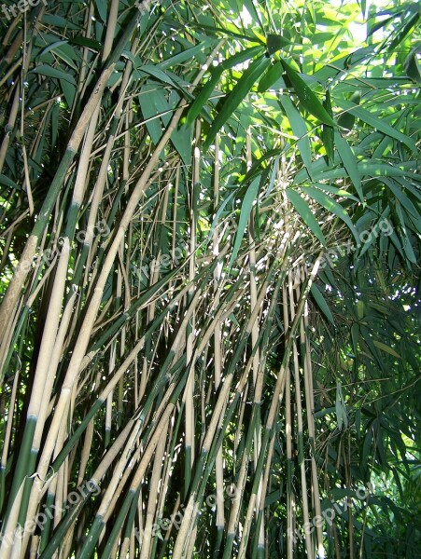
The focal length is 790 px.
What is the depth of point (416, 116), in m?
1.984
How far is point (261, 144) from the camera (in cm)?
218.7
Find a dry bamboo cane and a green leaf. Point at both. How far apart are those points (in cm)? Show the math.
Dry bamboo cane: at (98, 294), depth ≈ 152.7 cm
Green leaf: at (237, 96), depth ≈ 160.2 cm
Offset across the image ≈ 48.6 cm
Depth offset = 160.2 - 152.7 = 7.5 cm
Straight-line distance = √(offset across the image² + depth offset²) = √(48.6² + 7.5²) = 49.2 cm
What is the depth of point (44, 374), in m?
1.391
